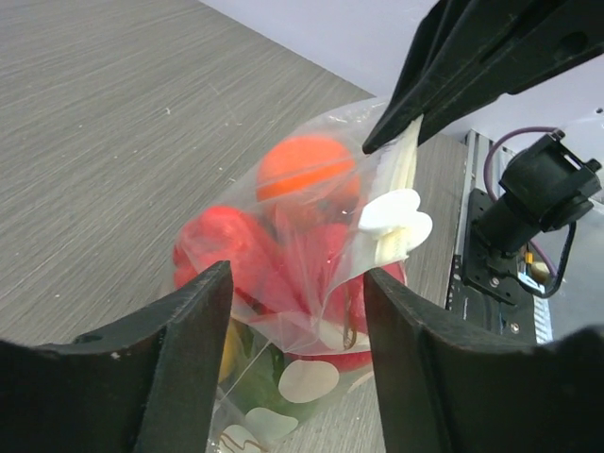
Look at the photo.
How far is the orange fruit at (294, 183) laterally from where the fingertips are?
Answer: left: 0.2 cm
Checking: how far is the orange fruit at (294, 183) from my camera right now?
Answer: approx. 19.9 cm
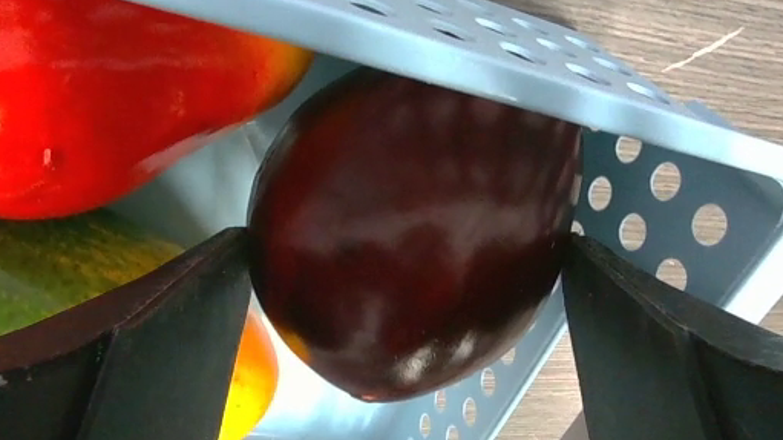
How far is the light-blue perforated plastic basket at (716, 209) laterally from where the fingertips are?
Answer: right: 6.4 cm
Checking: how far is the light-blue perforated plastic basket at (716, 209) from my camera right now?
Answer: approx. 12.2 cm
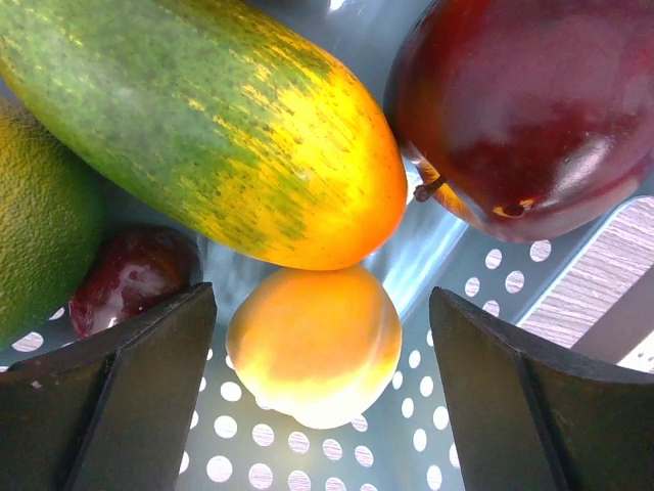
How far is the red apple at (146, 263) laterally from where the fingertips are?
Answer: left: 5.5 cm
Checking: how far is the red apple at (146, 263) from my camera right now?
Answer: approx. 12.6 cm
